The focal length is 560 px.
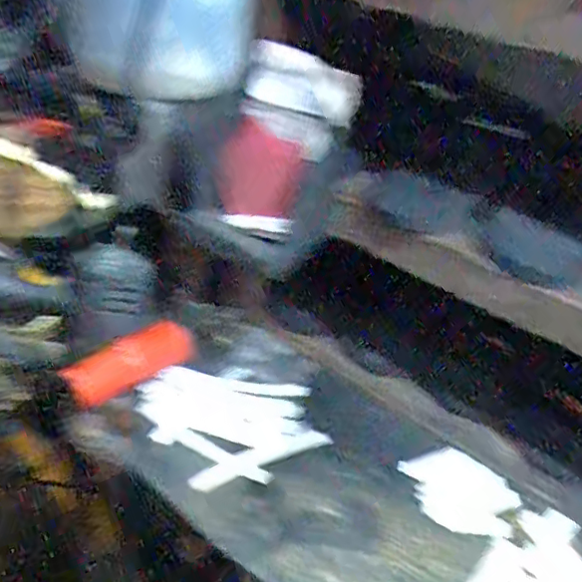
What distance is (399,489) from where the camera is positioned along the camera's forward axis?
521 mm

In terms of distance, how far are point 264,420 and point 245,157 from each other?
267mm

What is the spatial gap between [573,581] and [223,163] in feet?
1.623

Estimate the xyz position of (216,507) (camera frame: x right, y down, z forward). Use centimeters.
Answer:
(-6.4, 18.8, 48.9)

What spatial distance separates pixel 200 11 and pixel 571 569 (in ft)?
1.766

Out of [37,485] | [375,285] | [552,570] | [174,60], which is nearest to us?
[174,60]

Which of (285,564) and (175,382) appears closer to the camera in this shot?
(285,564)

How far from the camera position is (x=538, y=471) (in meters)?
0.540

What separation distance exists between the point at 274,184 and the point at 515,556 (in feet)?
1.405

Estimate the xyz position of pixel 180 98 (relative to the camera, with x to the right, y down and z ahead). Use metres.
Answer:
(-0.091, -0.160, 0.467)

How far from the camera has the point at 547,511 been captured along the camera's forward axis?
1.692 feet

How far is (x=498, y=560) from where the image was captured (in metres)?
0.477

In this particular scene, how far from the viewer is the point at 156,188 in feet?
1.924

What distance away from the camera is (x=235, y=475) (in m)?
0.510

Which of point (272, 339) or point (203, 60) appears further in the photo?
point (272, 339)

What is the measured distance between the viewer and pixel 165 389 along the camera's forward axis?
0.573 meters

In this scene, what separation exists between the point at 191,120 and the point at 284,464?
325 millimetres

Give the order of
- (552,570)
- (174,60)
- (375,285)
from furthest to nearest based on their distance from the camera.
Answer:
(375,285), (552,570), (174,60)

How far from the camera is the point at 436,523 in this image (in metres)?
0.500

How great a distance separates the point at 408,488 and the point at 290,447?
0.115 meters

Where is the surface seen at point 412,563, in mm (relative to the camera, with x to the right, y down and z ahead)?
(100, 225, 465)

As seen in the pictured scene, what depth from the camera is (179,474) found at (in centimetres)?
50.9
